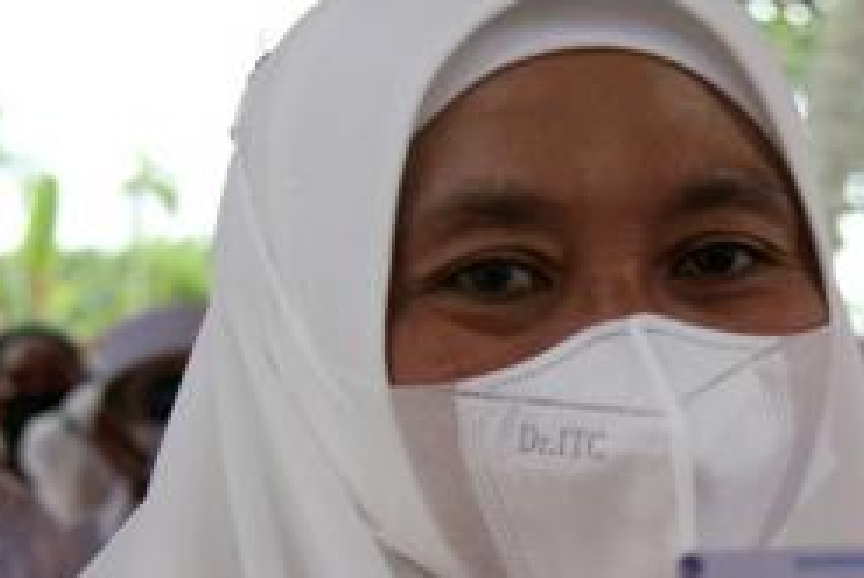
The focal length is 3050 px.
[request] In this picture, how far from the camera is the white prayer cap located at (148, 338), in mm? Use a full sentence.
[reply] Measured from the camera, the white prayer cap located at (148, 338) is 3381 mm away.
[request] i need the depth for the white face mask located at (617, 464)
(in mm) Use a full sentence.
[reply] Relative to the camera, the white face mask located at (617, 464) sits at a depth of 1122 mm.
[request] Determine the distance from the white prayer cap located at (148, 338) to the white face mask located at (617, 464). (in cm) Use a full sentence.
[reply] The real-world distance between the white prayer cap located at (148, 338) and the white face mask located at (617, 464) is approximately 233 cm.
